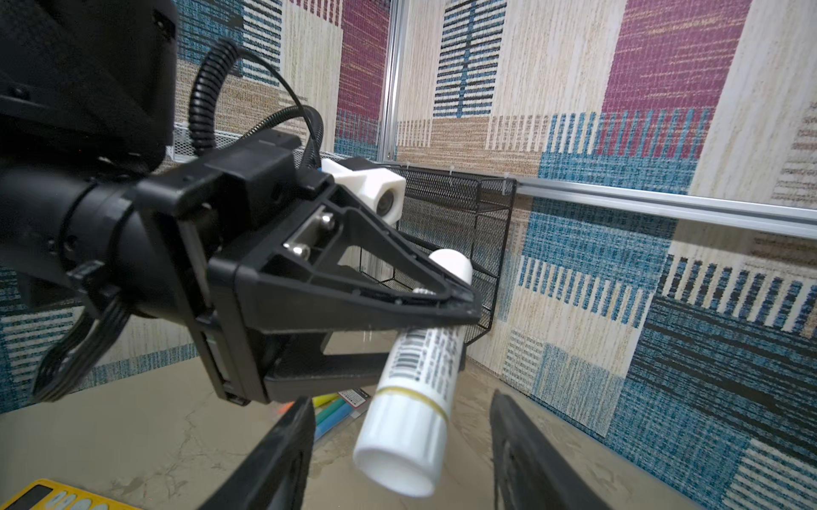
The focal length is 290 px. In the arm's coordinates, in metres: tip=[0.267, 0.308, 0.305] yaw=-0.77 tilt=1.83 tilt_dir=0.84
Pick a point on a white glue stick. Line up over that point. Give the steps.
White glue stick: at (401, 440)
Spot straight below the gripper: (400, 415)
Gap right in the image ≈ -0.001 m
Gap up in the image ≈ -0.018 m
Image right, in the arm's axes = (cos(yaw), sin(yaw)) = (cos(-0.77), sin(-0.77)) = (0.718, -0.696)
Image up, in the arm's axes = (-sin(yaw), cos(yaw)) = (0.696, 0.718)
Move = gap right * image right + gap up * image up = -0.001 * (0.718, -0.696) + (-0.018) * (0.696, 0.718) = (-0.013, -0.012) m
Target = tip + move = (0.267, 0.308) + (-0.013, -0.012) = (0.254, 0.296) m
Distance to move = sqrt((-0.013)^2 + (-0.012)^2) = 0.018 m
Already lined up (within 0.02 m)? 0.018 < 0.02, so yes
